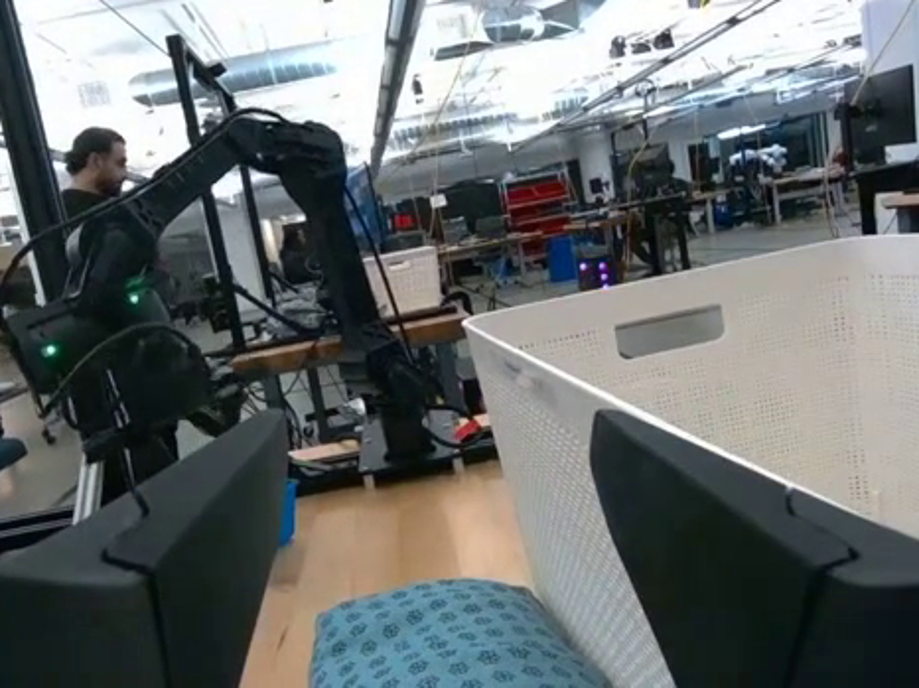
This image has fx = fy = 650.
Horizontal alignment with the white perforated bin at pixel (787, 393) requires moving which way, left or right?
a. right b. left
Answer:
a. right
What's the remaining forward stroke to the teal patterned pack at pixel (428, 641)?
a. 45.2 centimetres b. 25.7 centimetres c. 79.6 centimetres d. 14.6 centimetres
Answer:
d. 14.6 centimetres
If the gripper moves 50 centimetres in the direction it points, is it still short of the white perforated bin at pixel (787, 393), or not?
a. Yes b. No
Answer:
b. No
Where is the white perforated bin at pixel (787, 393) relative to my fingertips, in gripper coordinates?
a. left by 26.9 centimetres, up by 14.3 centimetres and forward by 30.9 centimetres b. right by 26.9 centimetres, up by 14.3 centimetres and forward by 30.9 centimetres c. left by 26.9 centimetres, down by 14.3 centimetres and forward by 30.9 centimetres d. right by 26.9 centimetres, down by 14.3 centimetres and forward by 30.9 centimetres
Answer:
d. right by 26.9 centimetres, down by 14.3 centimetres and forward by 30.9 centimetres
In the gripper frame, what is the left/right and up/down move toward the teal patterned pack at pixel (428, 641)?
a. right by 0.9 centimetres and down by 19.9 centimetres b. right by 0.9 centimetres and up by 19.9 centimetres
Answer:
a. right by 0.9 centimetres and down by 19.9 centimetres
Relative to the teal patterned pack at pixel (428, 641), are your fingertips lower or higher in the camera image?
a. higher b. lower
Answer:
a. higher
